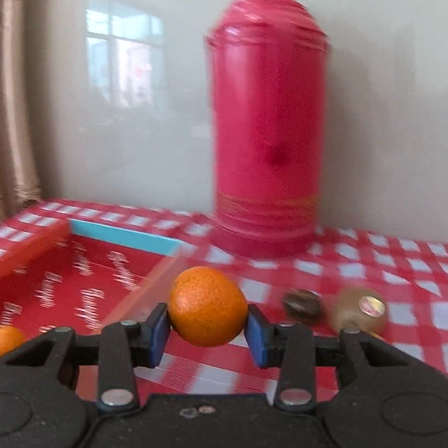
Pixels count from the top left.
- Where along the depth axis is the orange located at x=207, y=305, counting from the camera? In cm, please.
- About 11.7 centimetres
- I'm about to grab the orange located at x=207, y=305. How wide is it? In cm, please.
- About 3.3 centimetres
